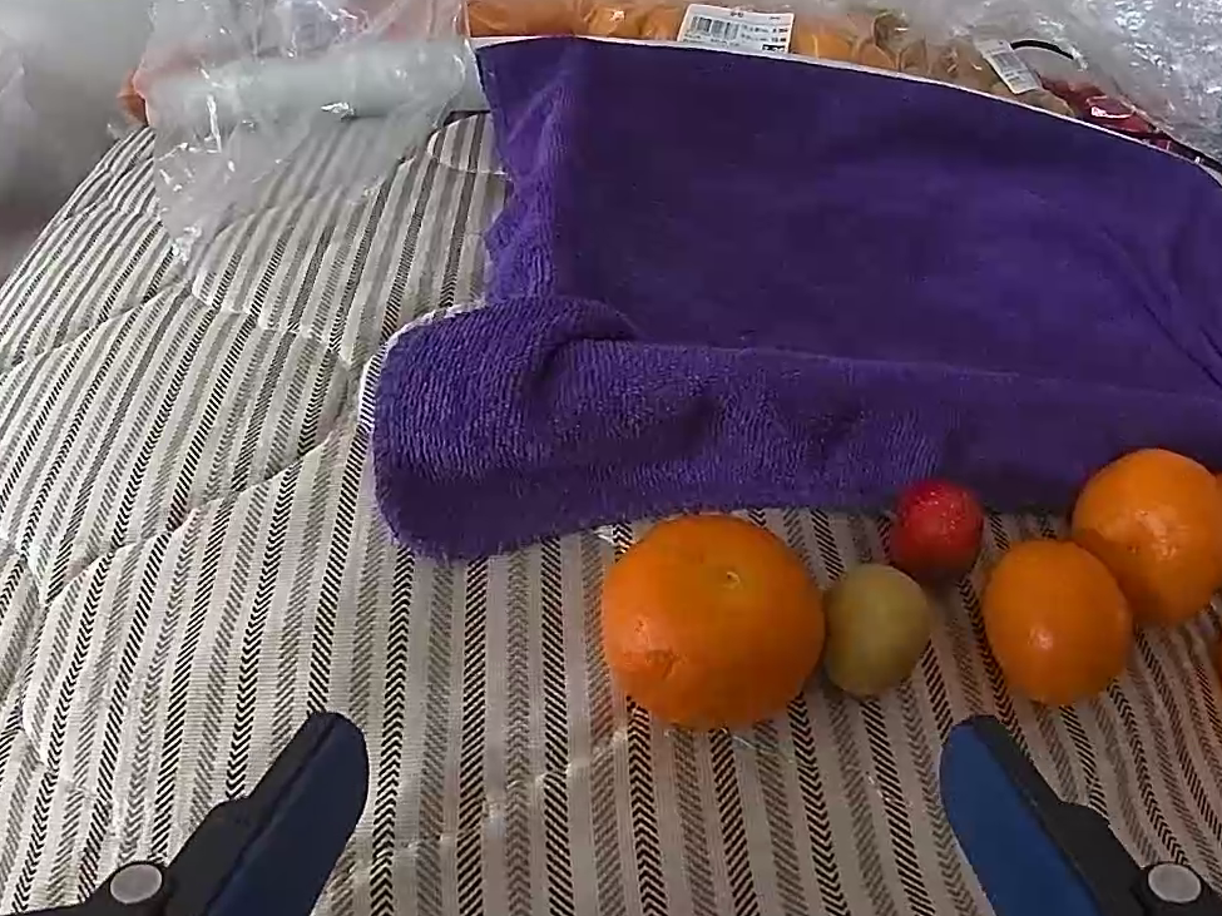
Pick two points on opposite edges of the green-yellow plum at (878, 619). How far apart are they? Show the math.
Real size ≈ 2.6 cm
Opposite edges: (877, 697), (880, 565)
Size in the image = √((880 - 877)² + (697 - 565)²) = 132 px
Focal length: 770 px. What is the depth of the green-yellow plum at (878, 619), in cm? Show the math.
Depth = focal length × real size / size in the image = 770 × 2.6 / 132 = 15.2 cm
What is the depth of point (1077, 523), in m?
0.161
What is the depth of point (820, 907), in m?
0.120
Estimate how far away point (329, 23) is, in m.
0.242
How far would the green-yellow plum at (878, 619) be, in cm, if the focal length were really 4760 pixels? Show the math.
Depth = focal length × real size / size in the image = 4760 × 2.6 / 132 = 93.8 cm
